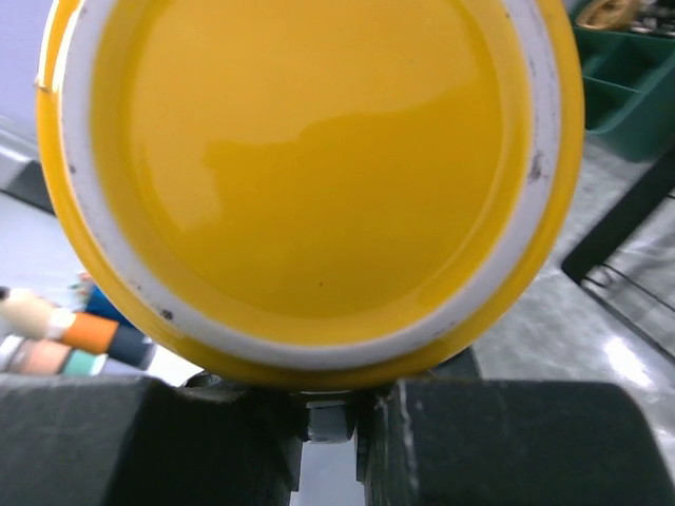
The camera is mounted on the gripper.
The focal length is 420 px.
Tell me if pixel (596, 16) is nearer to the camera than 30 cm.
Answer:
no
Order pixel (461, 112) and pixel (521, 362) by distance to the camera: which is closest? Reply in plain English.
Answer:
In the depth comparison of pixel (461, 112) and pixel (521, 362), the closer one is pixel (461, 112).
what depth is pixel (654, 163) at
(in centimeters) Reply in plain English.
Answer:
The photo places pixel (654, 163) at a depth of 39.3 cm.
distance from camera to pixel (374, 290) (centimeters)? Reply in plain English.
Answer:
Pixel (374, 290) sits 6.8 cm from the camera.
